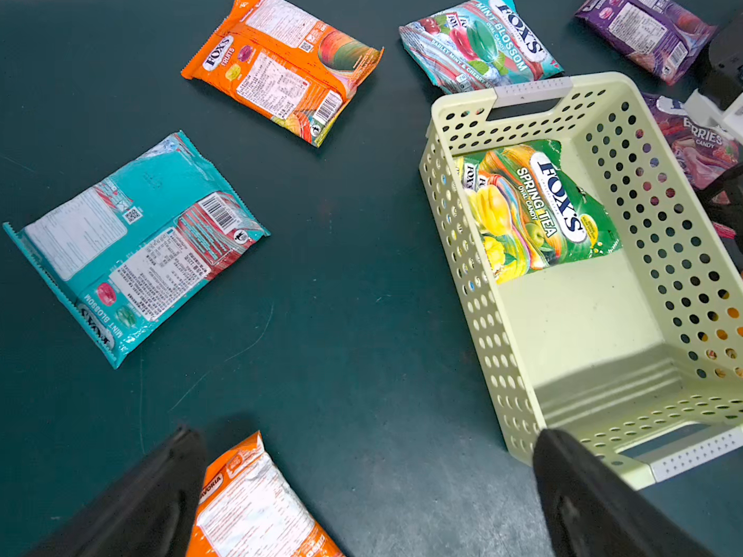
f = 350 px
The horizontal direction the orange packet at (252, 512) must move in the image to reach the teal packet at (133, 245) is left.
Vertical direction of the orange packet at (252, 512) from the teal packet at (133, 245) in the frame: down
